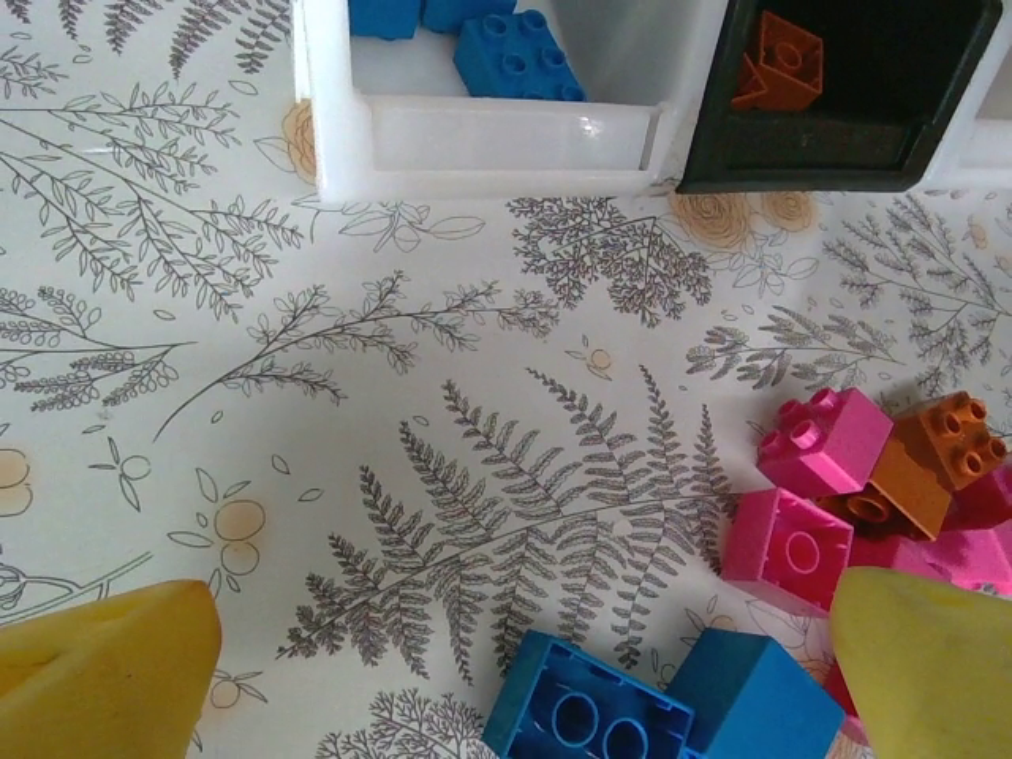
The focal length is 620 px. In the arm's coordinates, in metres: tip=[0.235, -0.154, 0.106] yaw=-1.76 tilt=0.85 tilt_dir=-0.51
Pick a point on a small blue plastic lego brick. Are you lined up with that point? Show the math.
Small blue plastic lego brick: at (563, 704)
Spot straight below the gripper: (413, 602)
Error right in the picture ≈ 0.038 m
Error up in the picture ≈ -0.026 m
Picture right, in the arm's axes = (cos(yaw), sin(yaw)) = (cos(-1.76), sin(-1.76)) = (-0.188, -0.982)
Picture up, in the arm's axes = (-sin(yaw), cos(yaw)) = (0.982, -0.188)
Move = error right × picture right + error up × picture up = 0.038 × (-0.188, -0.982) + (-0.026) × (0.982, -0.188) = (-0.033, -0.032) m
Target = tip + move = (0.235, -0.154) + (-0.033, -0.032) = (0.202, -0.186) m
Distance to move = √((-0.033)² + (-0.032)²) = 0.046 m
Lined up (within 0.02 m)? 0.046 ≥ 0.02, so no
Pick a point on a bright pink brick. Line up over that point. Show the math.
Bright pink brick: at (824, 446)
Spot straight below the gripper: (413, 602)
Error right in the picture ≈ 0.125 m
Error up in the picture ≈ 0.046 m
Picture right, in the arm's axes = (cos(yaw), sin(yaw)) = (cos(-1.76), sin(-1.76)) = (-0.188, -0.982)
Picture up, in the arm's axes = (-sin(yaw), cos(yaw)) = (0.982, -0.188)
Move = error right × picture right + error up × picture up = 0.125 × (-0.188, -0.982) + 0.046 × (0.982, -0.188) = (0.022, -0.131) m
Target = tip + move = (0.235, -0.154) + (0.022, -0.131) = (0.257, -0.285) m
Distance to move = √(0.022² + (-0.131)²) = 0.133 m
Lined up already (within 0.02 m)? 0.133 ≥ 0.02, so no
